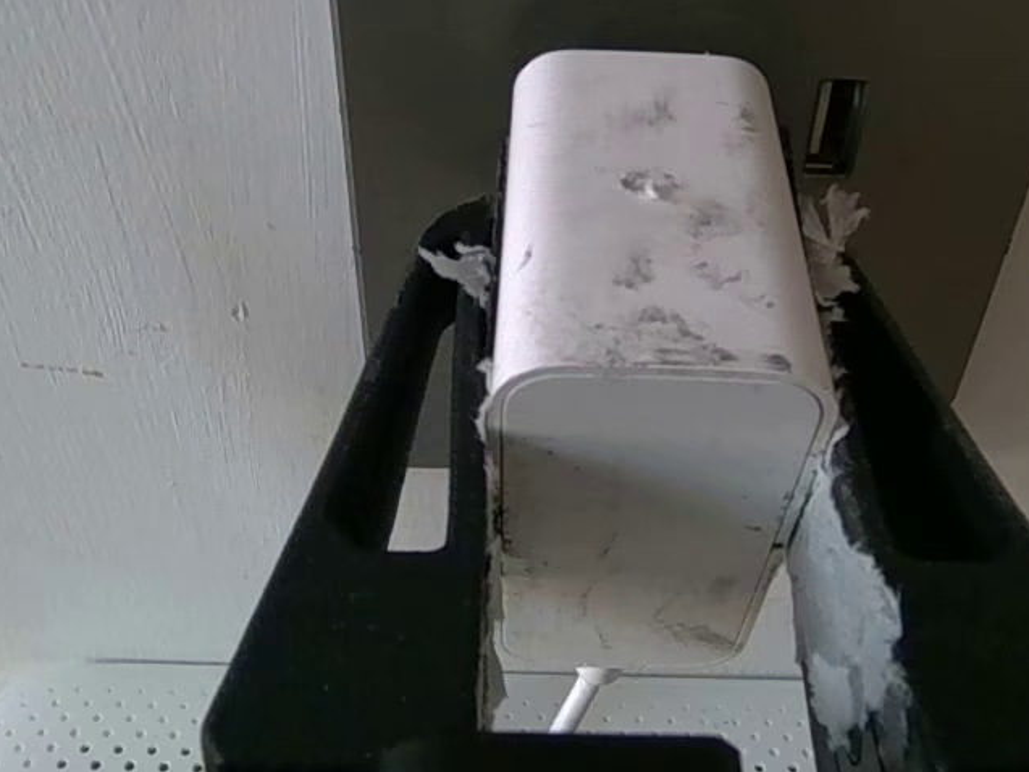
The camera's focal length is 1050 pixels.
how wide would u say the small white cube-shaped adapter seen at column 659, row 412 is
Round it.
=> 3 cm
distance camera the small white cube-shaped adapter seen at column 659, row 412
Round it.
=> 9 cm
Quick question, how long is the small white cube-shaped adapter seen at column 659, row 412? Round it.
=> 6 cm
